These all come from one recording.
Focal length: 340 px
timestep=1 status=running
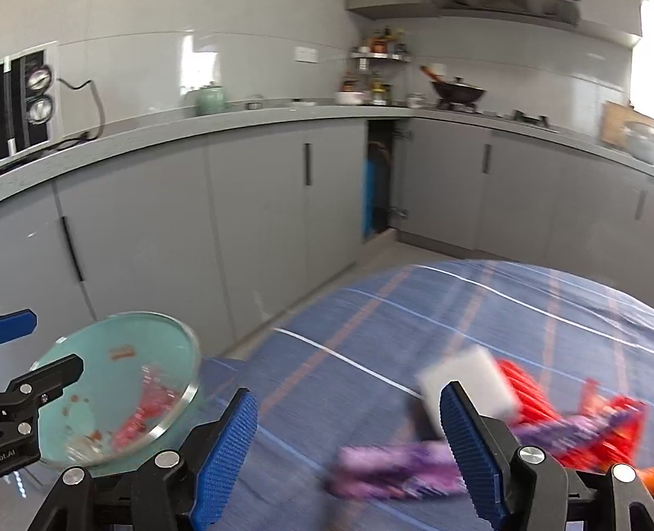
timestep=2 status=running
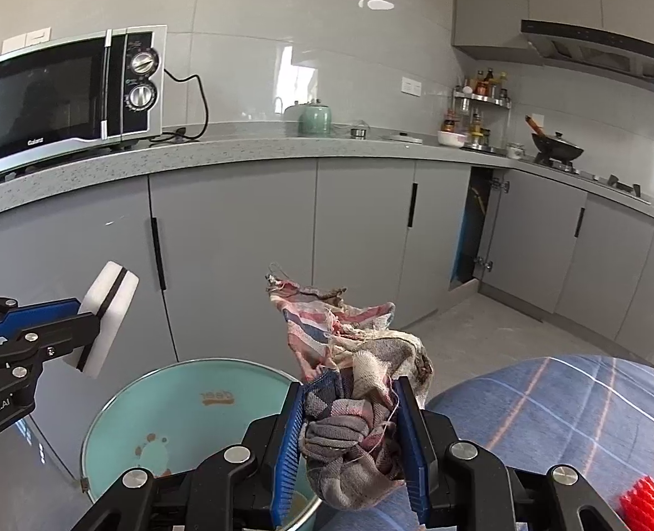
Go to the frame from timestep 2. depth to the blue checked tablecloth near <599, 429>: 8.8 inches
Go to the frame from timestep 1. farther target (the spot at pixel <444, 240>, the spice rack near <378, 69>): the spice rack near <378, 69>
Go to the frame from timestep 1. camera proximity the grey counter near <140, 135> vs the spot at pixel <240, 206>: the grey counter near <140, 135>
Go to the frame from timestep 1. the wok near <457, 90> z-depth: 62.8 inches
